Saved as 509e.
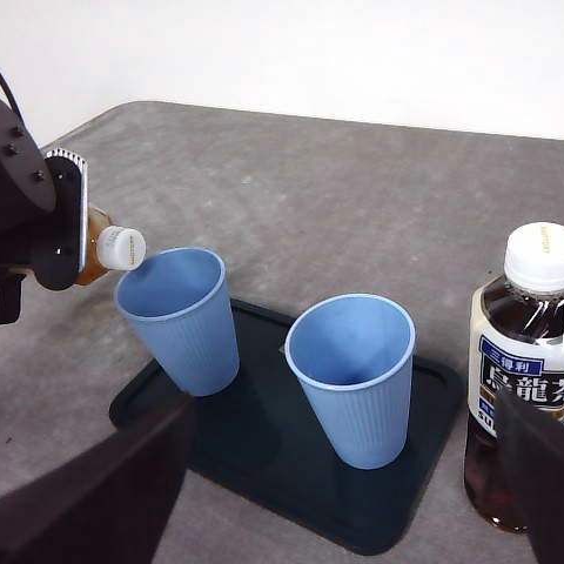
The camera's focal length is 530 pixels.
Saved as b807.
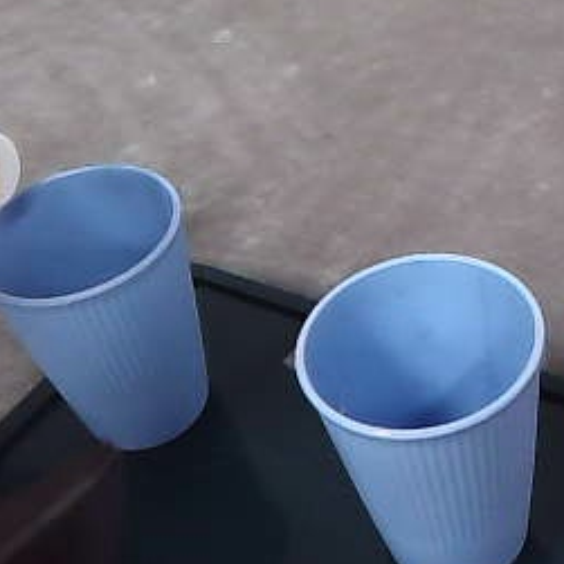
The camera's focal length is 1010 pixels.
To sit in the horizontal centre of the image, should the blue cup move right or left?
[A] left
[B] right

B

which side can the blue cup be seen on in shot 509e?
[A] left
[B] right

A

